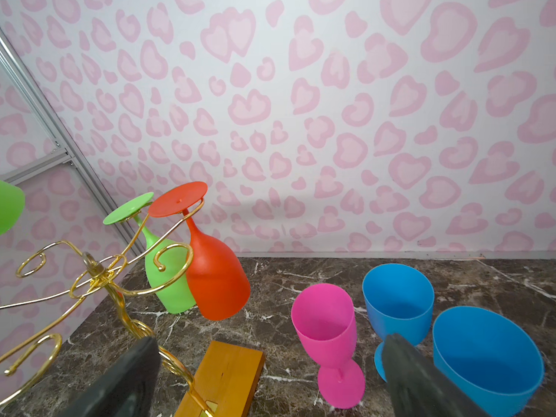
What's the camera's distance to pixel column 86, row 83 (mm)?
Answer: ~615 mm
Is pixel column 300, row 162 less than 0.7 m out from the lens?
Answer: yes
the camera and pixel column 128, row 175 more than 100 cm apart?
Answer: no
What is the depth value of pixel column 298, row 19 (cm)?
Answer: ~43.2 cm
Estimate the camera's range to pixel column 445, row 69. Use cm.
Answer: ~41.1 cm
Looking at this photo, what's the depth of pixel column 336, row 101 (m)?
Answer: ~0.482 m
